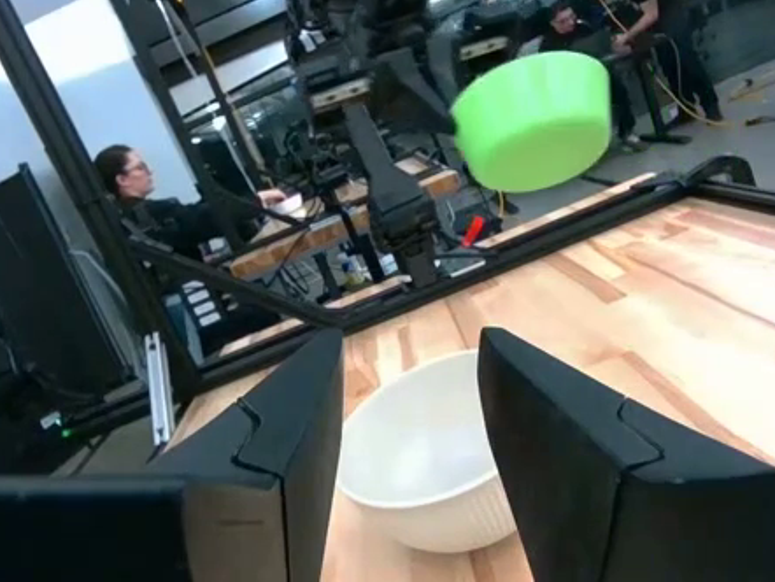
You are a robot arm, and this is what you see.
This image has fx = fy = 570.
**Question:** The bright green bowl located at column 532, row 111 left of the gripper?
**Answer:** no

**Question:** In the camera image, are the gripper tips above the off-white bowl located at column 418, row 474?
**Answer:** Yes.

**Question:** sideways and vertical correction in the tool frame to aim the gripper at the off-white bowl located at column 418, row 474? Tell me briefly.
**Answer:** Move 2.3 centimetres to the right and 22.1 centimetres down.

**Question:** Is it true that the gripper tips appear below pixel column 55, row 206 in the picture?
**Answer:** Yes.

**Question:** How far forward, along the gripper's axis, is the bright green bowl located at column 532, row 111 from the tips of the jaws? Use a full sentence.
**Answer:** The along-axis distance from the fingertips to the bright green bowl located at column 532, row 111 works out to 26.6 centimetres.

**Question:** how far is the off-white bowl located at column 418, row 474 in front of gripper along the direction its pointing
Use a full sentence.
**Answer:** The remaining forward travel before the fingers are even with the off-white bowl located at column 418, row 474 is 22.7 centimetres.

